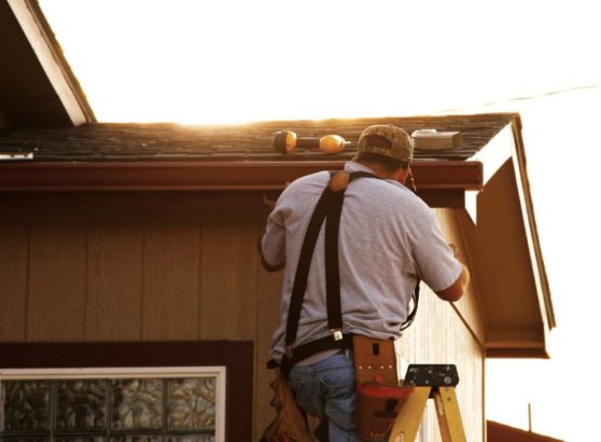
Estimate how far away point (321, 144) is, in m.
12.058
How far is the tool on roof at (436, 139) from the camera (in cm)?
1388.7
